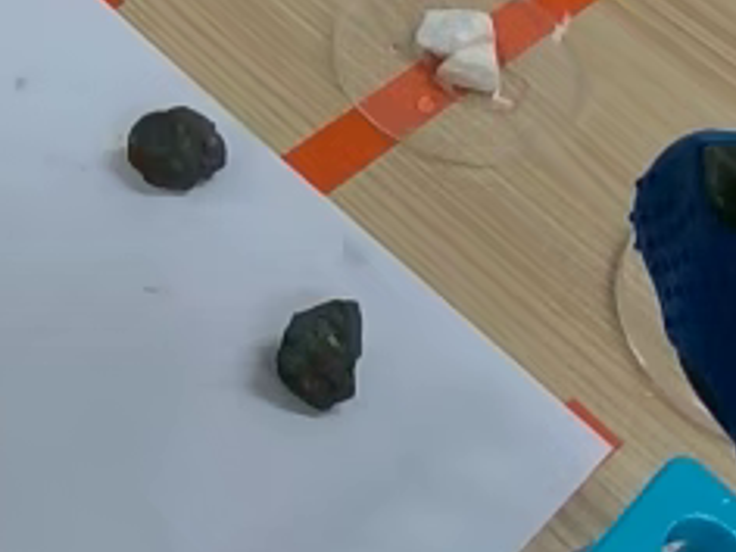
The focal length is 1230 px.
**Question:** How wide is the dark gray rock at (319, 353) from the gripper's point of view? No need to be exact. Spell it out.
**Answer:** two centimetres

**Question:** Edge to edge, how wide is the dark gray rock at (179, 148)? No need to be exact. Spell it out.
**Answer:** three centimetres

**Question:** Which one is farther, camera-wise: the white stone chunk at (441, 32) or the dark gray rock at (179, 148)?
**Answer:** the white stone chunk

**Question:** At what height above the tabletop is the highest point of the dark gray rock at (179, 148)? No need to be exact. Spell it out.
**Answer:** two centimetres

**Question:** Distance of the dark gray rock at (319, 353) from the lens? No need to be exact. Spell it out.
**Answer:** thirty-three centimetres

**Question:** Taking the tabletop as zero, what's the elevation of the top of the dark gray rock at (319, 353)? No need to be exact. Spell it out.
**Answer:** two centimetres

